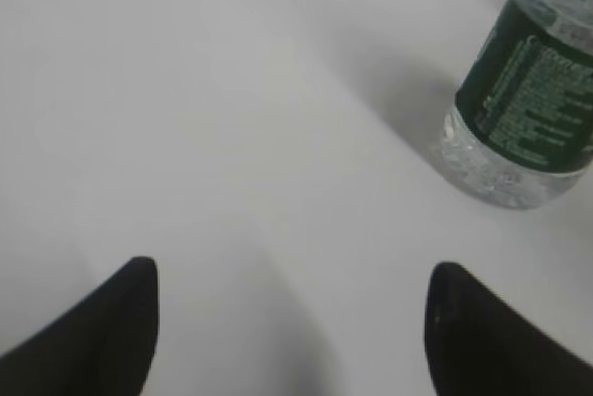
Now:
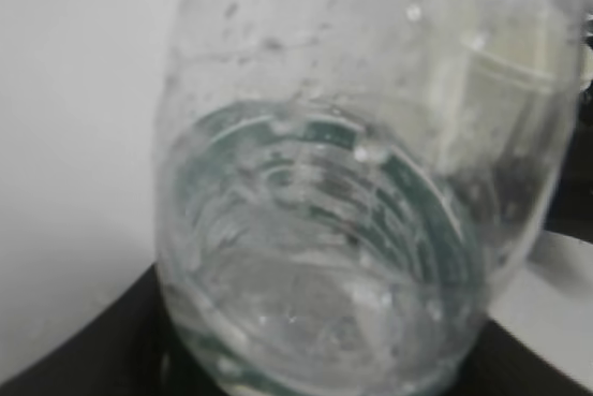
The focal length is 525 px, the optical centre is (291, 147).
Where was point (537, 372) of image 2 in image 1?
on the gripper
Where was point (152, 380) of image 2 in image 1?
on the gripper
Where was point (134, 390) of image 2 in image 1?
on the gripper
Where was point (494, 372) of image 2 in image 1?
on the gripper
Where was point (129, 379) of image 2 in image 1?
on the gripper
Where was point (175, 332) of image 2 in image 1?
on the gripper
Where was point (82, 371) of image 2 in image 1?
on the gripper
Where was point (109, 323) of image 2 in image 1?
on the gripper
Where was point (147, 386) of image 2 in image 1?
on the gripper
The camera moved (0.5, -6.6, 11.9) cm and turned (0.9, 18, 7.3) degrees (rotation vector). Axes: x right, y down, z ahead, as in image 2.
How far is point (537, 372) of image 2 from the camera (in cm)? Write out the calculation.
In image 1: it moves with the camera, so can't triangulate
Estimated depth ≈ 7.7 cm
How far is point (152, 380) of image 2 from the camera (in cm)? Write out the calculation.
In image 1: it moves with the camera, so can't triangulate
Estimated depth ≈ 7.9 cm
